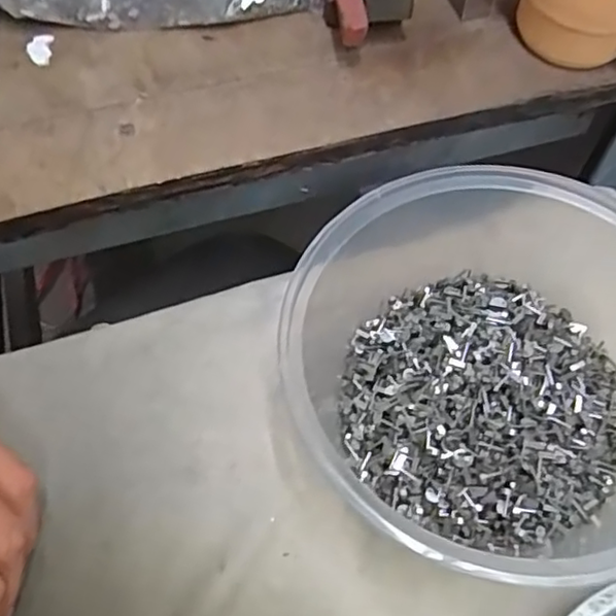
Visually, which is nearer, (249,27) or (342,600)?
(342,600)

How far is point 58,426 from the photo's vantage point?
0.888 feet

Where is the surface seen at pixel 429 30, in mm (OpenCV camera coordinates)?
(63, -145, 343)

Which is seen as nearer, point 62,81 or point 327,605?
point 327,605

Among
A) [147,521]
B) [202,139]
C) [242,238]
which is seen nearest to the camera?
[147,521]

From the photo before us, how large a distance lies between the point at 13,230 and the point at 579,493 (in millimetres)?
249

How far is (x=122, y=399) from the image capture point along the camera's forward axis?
0.28 metres

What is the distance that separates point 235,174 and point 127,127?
0.06m

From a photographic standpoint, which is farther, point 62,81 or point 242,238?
point 242,238

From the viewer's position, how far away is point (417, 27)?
0.35 m

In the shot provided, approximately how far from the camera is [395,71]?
1.082 ft

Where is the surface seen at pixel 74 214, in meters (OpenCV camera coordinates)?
(-0.102, -0.041, 0.293)

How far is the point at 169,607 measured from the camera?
0.23m

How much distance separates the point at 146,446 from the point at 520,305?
15.8 cm

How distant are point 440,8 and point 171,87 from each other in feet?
0.48

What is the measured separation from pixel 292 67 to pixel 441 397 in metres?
0.19

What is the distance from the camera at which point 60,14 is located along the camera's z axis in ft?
1.10

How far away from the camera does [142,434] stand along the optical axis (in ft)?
0.87

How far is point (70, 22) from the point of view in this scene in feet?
1.11

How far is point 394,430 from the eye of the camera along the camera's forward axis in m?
0.24

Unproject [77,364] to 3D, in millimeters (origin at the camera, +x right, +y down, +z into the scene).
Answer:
(-99, 24, 291)

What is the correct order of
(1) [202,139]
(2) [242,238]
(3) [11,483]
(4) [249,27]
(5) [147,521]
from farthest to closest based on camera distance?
(2) [242,238] → (4) [249,27] → (1) [202,139] → (5) [147,521] → (3) [11,483]

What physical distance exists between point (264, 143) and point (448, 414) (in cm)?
14.8
